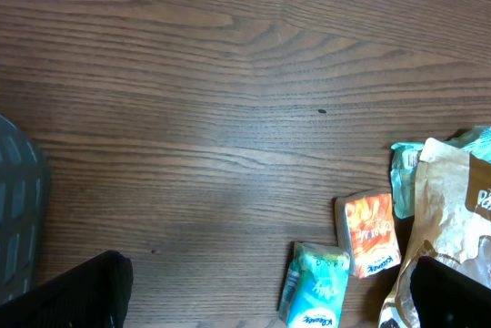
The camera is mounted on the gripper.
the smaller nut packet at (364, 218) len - 0.08 m
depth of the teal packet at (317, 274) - 0.26 m
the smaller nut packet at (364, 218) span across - 0.05 m
